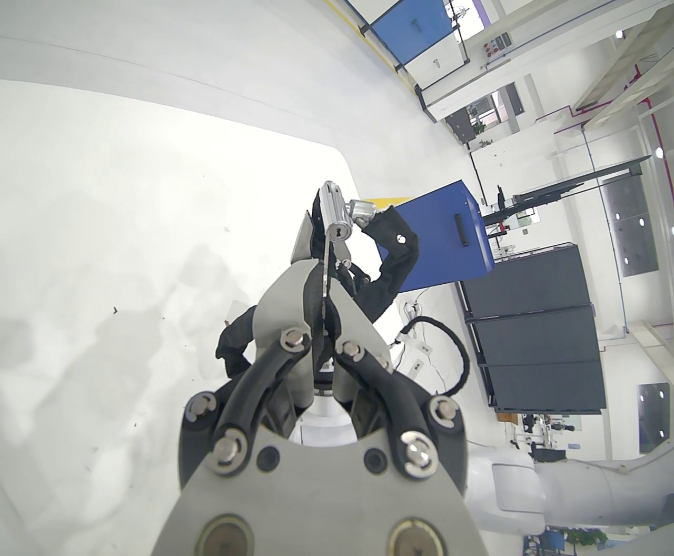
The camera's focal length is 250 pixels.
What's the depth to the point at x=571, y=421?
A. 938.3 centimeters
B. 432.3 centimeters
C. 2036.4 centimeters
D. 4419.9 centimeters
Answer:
B
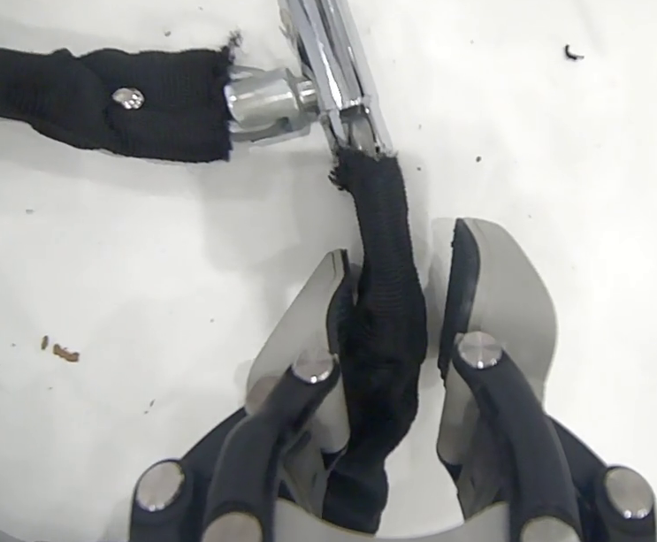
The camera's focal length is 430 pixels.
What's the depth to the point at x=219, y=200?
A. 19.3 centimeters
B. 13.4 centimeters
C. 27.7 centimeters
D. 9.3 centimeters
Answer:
B
